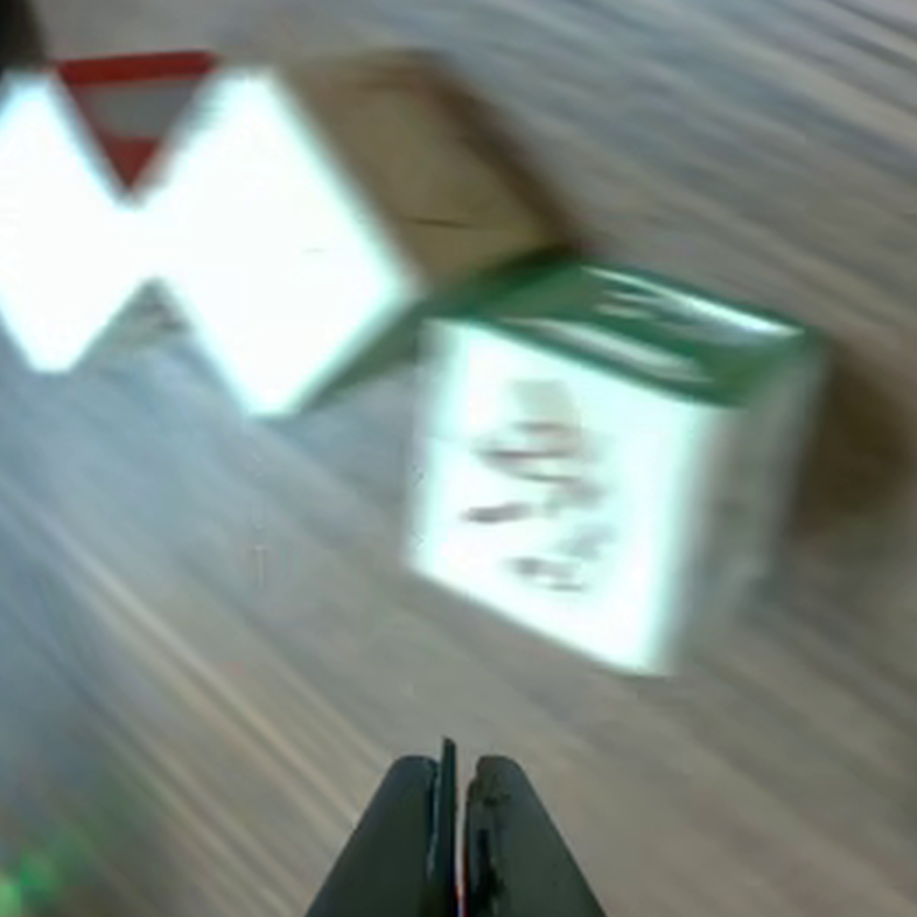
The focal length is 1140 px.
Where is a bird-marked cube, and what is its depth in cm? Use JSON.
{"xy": [36, 201], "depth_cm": 14.5}
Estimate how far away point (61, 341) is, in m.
0.151
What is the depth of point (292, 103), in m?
0.119
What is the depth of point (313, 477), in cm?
17.5
